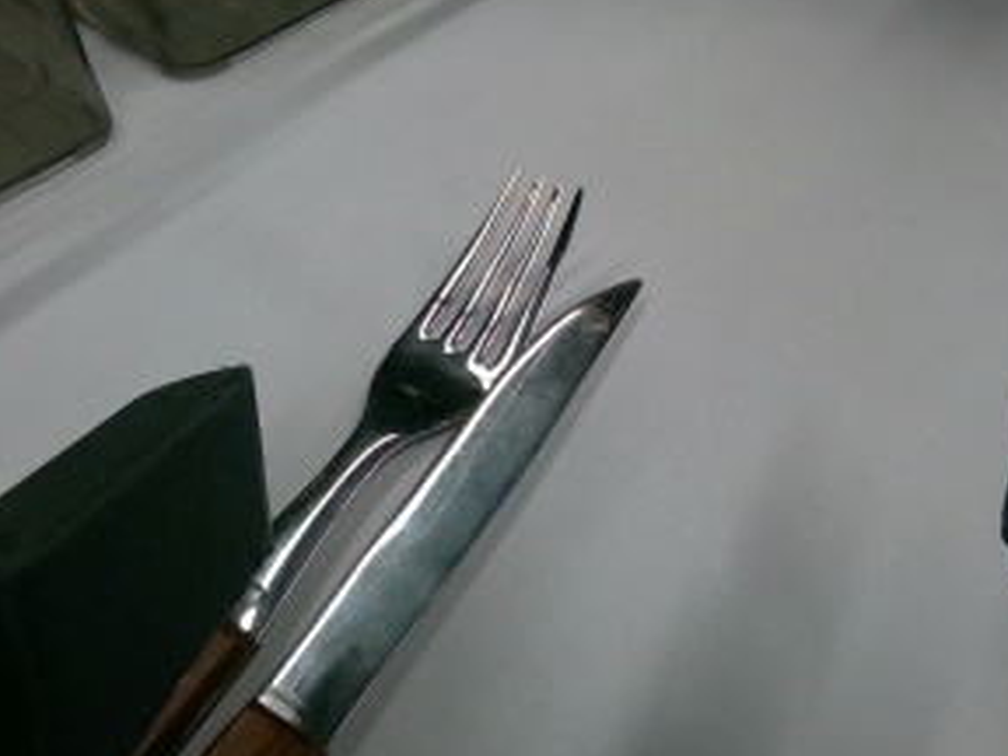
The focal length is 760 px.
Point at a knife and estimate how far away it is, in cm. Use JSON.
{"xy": [281, 729], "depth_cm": 10.6}
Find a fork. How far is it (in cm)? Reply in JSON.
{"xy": [456, 351], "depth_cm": 15.6}
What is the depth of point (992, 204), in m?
0.21
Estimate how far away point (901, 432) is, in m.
0.16
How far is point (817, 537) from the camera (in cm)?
14.0
